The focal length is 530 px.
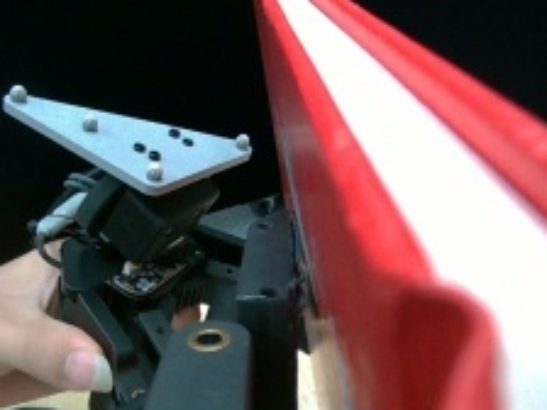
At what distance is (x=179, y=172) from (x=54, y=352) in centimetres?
8.6

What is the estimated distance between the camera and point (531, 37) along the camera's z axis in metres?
1.442

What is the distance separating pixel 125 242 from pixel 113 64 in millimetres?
1040

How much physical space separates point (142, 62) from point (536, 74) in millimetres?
1063

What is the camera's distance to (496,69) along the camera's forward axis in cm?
155.8

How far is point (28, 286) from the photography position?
0.242 m

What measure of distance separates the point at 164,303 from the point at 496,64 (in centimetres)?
156.3

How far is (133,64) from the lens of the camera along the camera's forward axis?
1186 millimetres

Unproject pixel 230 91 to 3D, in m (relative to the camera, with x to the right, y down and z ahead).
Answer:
(-0.102, -0.275, 1.305)

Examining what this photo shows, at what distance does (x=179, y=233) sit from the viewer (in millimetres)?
245

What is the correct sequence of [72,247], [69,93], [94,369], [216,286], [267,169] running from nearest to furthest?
1. [94,369]
2. [72,247]
3. [216,286]
4. [69,93]
5. [267,169]

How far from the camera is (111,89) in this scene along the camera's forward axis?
119.2cm

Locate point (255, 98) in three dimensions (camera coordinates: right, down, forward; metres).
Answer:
(-0.044, -0.265, 1.342)

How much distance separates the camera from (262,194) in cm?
151.0

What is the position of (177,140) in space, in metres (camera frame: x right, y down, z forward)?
(-0.040, -0.027, 0.226)

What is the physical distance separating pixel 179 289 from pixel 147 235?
0.125 ft

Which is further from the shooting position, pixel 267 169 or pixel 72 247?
pixel 267 169

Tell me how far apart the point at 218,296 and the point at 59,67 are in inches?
40.65

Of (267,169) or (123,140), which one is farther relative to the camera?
(267,169)

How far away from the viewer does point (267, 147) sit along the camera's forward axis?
1432mm

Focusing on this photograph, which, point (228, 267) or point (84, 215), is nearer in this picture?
point (84, 215)

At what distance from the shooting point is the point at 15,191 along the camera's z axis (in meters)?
1.219

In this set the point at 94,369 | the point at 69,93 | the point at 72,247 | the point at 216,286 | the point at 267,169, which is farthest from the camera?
the point at 267,169
